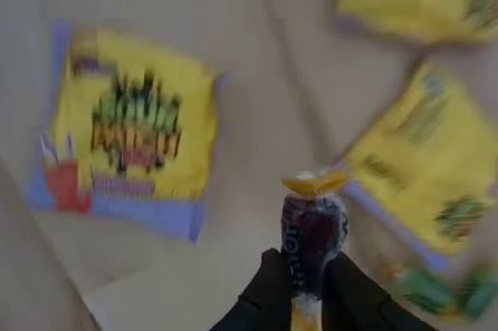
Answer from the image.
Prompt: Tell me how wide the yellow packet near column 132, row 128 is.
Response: approximately 6.6 cm

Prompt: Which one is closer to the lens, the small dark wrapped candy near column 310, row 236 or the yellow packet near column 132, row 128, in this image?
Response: the small dark wrapped candy

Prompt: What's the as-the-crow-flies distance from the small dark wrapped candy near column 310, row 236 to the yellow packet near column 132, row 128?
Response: approximately 9.3 cm

